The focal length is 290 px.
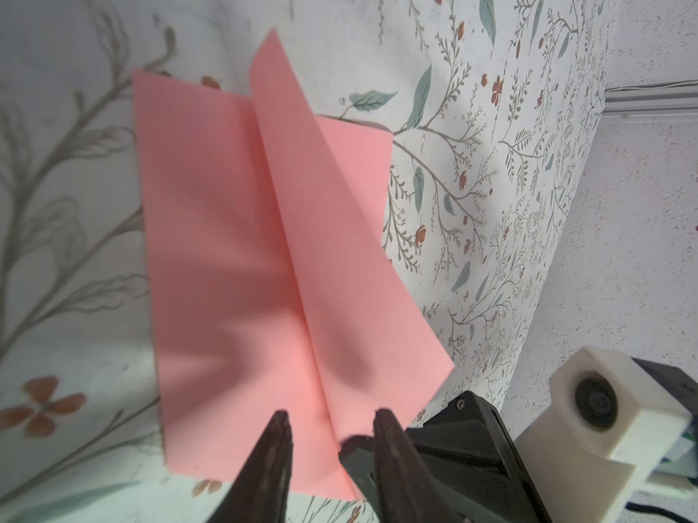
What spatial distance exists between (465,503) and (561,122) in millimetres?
382

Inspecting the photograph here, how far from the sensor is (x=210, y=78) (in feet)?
0.234

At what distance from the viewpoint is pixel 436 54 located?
13.8 centimetres

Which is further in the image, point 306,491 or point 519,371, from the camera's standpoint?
point 519,371

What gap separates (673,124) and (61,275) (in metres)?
0.829

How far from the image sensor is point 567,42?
0.287 meters

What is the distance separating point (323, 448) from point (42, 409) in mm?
113

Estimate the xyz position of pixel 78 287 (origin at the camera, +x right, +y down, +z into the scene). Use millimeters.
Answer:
(-60, 5, 62)

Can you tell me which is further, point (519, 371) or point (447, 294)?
point (519, 371)

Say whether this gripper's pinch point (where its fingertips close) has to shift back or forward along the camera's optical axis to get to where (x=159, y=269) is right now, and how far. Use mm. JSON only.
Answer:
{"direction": "back", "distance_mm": 21}

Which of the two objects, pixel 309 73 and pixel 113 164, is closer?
pixel 113 164

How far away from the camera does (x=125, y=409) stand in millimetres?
76

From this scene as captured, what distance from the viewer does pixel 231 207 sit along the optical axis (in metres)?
0.083

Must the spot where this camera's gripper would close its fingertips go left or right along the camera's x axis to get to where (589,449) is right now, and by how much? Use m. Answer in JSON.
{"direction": "right", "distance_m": 0.100}

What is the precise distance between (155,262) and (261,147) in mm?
41

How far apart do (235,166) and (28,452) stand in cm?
7.9

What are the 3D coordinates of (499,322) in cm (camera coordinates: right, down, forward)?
(19.1, 7.3, 38.5)

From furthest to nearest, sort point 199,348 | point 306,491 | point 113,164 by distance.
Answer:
point 306,491
point 199,348
point 113,164

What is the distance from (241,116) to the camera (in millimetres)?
79

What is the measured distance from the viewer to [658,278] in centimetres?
54.0

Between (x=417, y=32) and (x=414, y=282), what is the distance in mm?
118

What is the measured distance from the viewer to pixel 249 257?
0.300 ft

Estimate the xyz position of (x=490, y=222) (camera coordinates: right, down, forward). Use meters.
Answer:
(0.121, -0.031, 0.257)

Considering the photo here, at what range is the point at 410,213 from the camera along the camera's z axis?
0.514 feet

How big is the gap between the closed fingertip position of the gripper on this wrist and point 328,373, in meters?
0.028

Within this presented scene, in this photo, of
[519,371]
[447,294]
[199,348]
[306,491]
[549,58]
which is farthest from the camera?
[519,371]

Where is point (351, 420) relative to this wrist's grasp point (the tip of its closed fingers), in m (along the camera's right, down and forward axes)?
(0.006, 0.016, 0.036)
